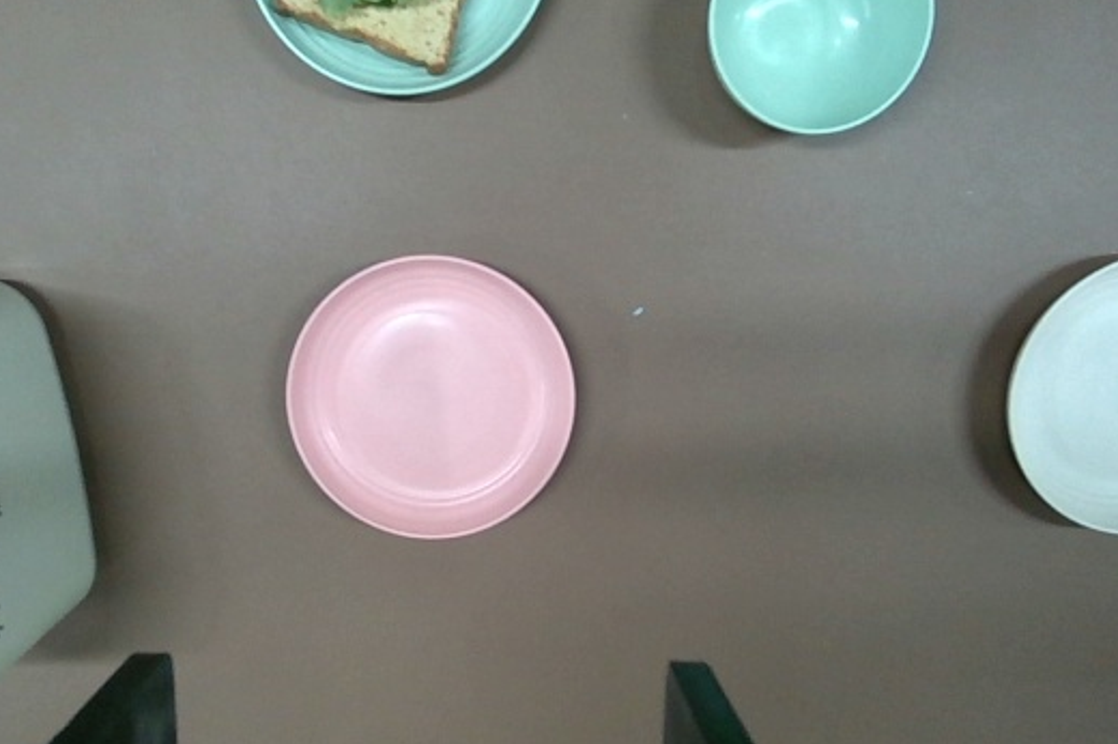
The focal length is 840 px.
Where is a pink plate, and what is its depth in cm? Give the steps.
Location: (431, 392)
Opposite edges: (287, 396), (572, 396)
Apparent size = 572 − 287 = 285 px
True size ≈ 19.8 cm
Depth = focal length × true size ÷ apparent size = 840 × 19.8 ÷ 285 = 58.4 cm
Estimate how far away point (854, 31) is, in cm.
53.2
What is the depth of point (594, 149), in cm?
56.2
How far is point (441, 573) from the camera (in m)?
0.62
